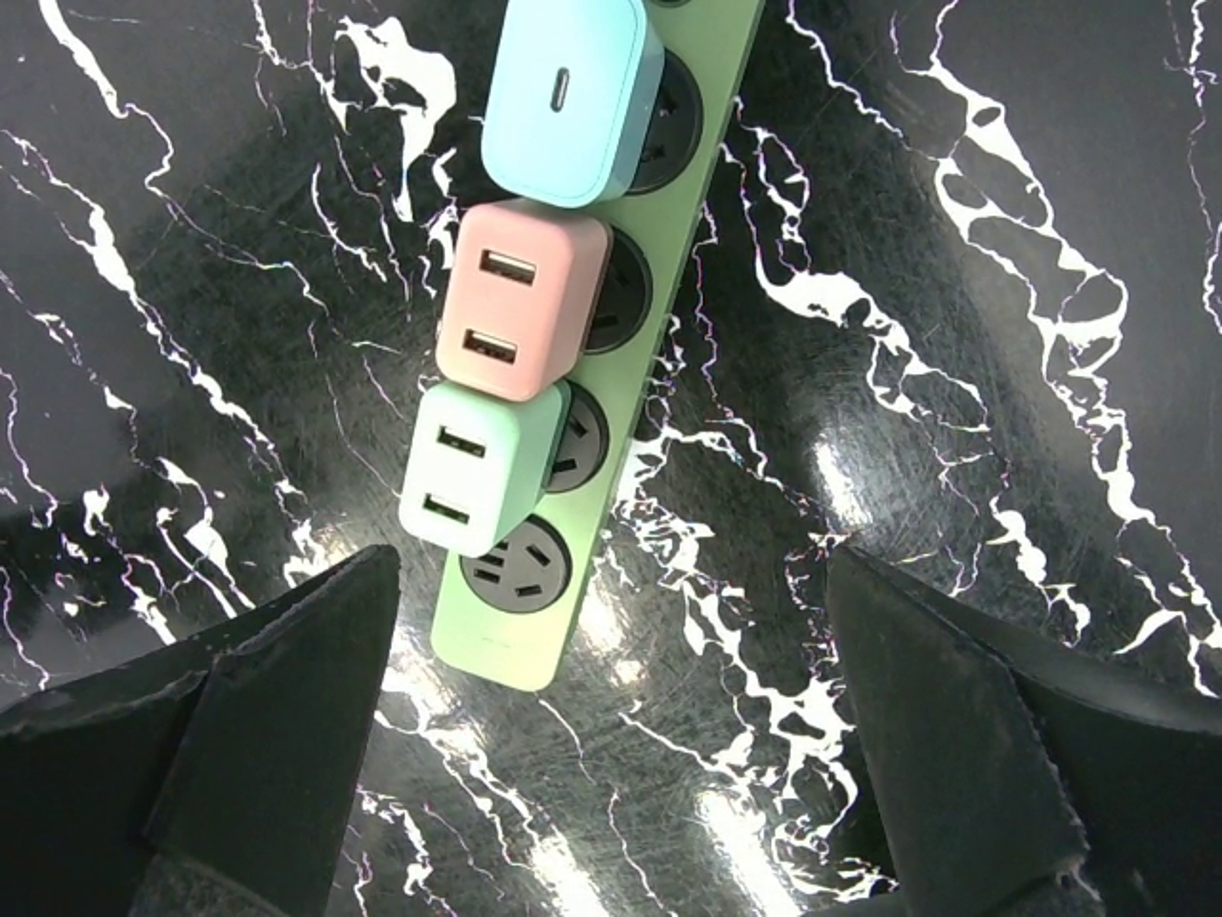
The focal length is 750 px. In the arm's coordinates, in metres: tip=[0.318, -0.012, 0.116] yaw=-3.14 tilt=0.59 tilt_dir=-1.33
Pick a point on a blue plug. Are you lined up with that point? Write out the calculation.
Blue plug: pixel (579, 62)
Spot straight below the gripper: (663, 431)
Gap right in the image ≈ -0.009 m
Gap up in the image ≈ 0.095 m
Image right, in the arm's axes = (cos(yaw), sin(yaw)) = (cos(-3.14), sin(-3.14)) = (-1.000, -0.002)
Image up, in the arm's axes = (-sin(yaw), cos(yaw)) = (0.002, -1.000)
Move = gap right × image right + gap up × image up = -0.009 × (-1.000, -0.002) + 0.095 × (0.002, -1.000) = (0.009, -0.095) m
Target = tip + move = (0.318, -0.012) + (0.009, -0.095) = (0.327, -0.107) m
Length of the move = √(0.009² + (-0.095)²) = 0.095 m
Lined up (within 0.02 m)? 0.095 ≥ 0.02, so no
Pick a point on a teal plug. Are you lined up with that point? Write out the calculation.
Teal plug: pixel (482, 457)
Spot straight below the gripper: (663, 431)
Gap right in the image ≈ -0.035 m
Gap up in the image ≈ 0.012 m (measured parallel to the ground, though from here the point appears below the landing spot)
Image right, in the arm's axes = (cos(yaw), sin(yaw)) = (cos(-3.14), sin(-3.14)) = (-1.000, -0.002)
Image up, in the arm's axes = (-sin(yaw), cos(yaw)) = (0.002, -1.000)
Move = gap right × image right + gap up × image up = -0.035 × (-1.000, -0.002) + 0.012 × (0.002, -1.000) = (0.035, -0.012) m
Target = tip + move = (0.318, -0.012) + (0.035, -0.012) = (0.353, -0.024) m
Length of the move = √(0.035² + (-0.012)²) = 0.037 m
Lined up (within 0.02 m)? 0.037 ≥ 0.02, so no
